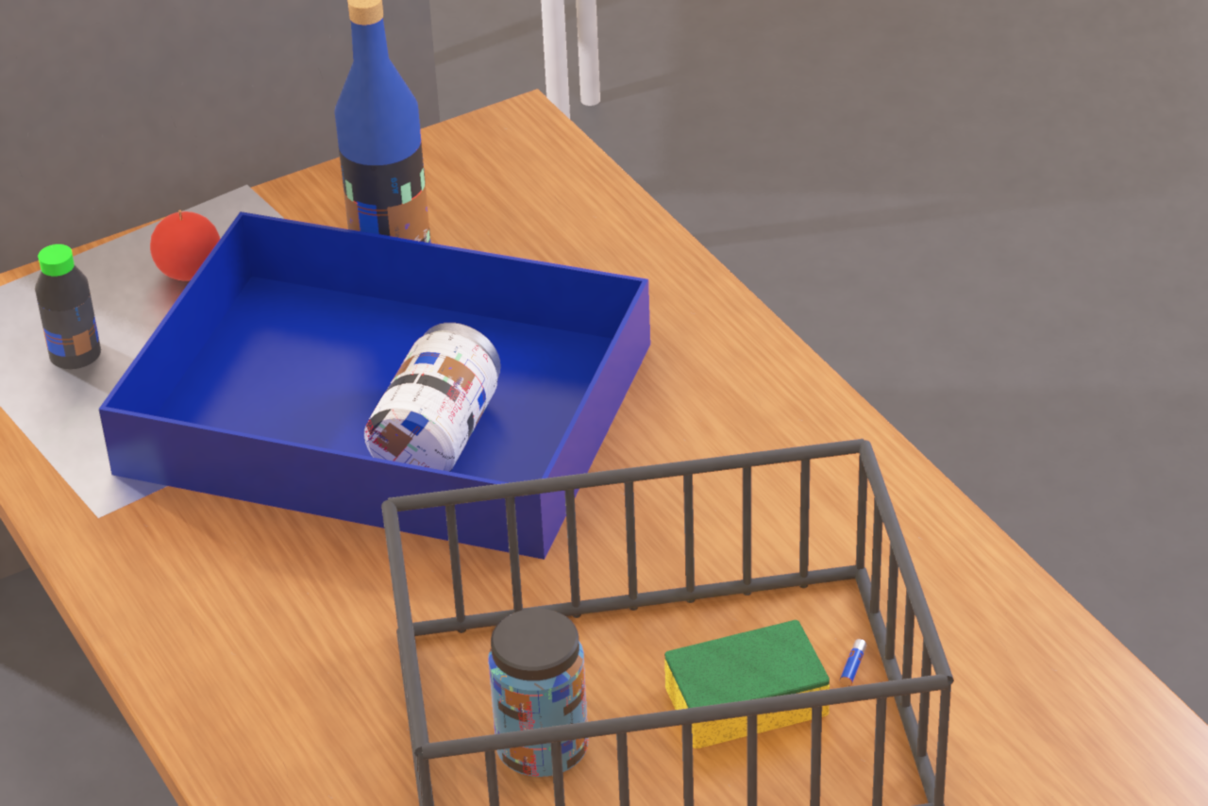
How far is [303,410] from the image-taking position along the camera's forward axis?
2.44 metres

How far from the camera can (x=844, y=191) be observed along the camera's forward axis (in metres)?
3.73

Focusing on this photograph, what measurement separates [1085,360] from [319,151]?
3.334 ft

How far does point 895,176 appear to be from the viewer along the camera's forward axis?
3757mm

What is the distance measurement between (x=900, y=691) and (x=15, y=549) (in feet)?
5.00

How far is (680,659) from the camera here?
213.0cm

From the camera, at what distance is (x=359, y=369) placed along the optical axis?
8.144 feet

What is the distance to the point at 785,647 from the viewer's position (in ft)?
7.00

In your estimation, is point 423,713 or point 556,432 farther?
point 556,432

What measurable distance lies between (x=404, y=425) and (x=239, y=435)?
13.9 centimetres

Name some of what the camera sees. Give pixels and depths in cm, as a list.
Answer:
- jar (435,398): 232.2 cm
- battery (853,663): 216.2 cm

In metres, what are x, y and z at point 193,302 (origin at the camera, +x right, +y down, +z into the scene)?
(-0.372, -0.091, 2.480)

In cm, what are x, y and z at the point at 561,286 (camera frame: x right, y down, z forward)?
(-3.9, -10.6, 248.4)

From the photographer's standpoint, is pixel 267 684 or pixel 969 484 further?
pixel 969 484

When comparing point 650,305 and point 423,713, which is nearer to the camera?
point 423,713

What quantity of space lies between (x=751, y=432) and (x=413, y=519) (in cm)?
31.4

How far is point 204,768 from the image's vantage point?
211.3 centimetres

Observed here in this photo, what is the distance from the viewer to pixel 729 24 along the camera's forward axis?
407.7 centimetres
